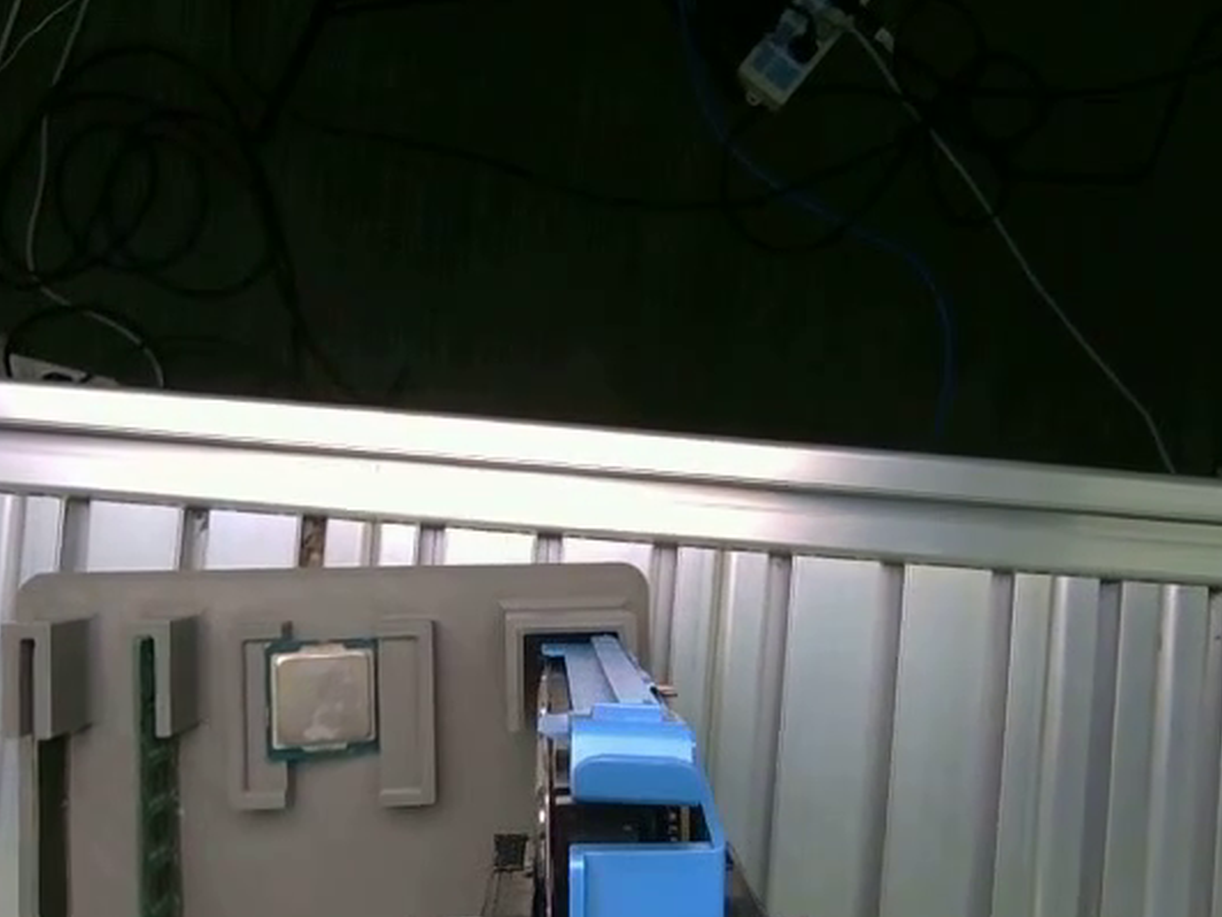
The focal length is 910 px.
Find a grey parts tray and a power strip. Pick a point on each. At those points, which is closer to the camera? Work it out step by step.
Grey parts tray: at (187, 849), depth ≈ 29.6 cm
Power strip: at (779, 63), depth ≈ 115.8 cm
Compare the depths: 29.6 < 115.8
Answer: grey parts tray
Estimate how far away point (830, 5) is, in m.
1.156
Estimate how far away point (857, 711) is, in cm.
31.6
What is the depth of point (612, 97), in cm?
115.8
